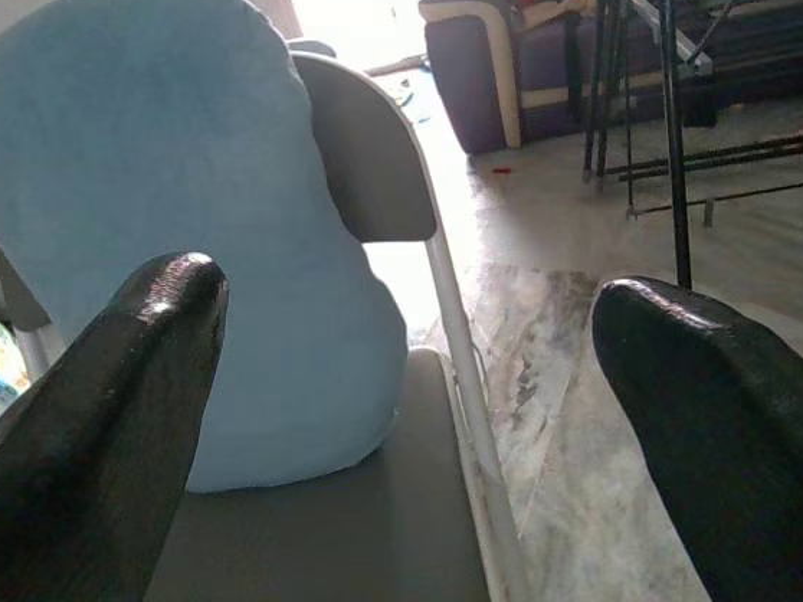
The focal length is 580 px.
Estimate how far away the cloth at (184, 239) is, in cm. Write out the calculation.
Actual size: about 25.7 cm
Edges: (38, 301), (326, 179)
Size in the image = sqrt((326 - 38)^2 + (301 - 179)^2) = 313 px
Depth = focal length * actual size / size in the image = 580 * 25.7 / 313 = 47.6 cm
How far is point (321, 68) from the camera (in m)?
0.49
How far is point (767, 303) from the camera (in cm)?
98.9
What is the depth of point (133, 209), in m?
0.45
